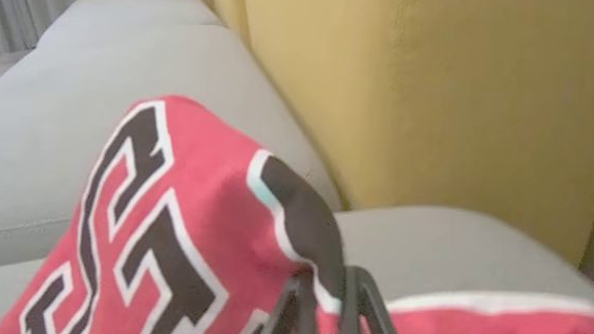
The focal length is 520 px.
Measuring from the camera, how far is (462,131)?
545 millimetres

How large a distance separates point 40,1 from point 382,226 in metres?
3.408

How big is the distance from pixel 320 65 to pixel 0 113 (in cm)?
48.5

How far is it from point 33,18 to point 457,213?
3.449 meters

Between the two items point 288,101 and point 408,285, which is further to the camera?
point 288,101

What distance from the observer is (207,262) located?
0.326ft

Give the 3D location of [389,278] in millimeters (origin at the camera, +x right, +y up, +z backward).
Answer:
(65, -78, -352)

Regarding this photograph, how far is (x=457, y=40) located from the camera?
20.04 inches

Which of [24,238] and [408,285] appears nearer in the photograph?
[408,285]

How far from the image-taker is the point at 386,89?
54.5cm

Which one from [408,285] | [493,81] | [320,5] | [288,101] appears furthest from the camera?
[288,101]

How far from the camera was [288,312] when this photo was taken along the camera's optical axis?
3.52 inches

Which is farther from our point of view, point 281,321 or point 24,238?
point 24,238

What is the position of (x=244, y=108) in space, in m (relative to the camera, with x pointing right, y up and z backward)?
(-0.078, 0.084, -0.794)

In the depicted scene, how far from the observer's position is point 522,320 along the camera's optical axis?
244 mm

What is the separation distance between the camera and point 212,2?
2616 mm

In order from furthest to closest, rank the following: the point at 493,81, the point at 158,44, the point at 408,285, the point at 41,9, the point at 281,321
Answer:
the point at 41,9 → the point at 158,44 → the point at 493,81 → the point at 408,285 → the point at 281,321

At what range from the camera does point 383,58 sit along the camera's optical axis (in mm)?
535

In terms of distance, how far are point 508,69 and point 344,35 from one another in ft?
0.621

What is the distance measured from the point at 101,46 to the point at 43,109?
0.470 m

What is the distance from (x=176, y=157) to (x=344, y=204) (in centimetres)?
57.2

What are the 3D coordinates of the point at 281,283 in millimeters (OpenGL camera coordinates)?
(-3, -23, -99)

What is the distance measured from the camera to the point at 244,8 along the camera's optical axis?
5.369ft
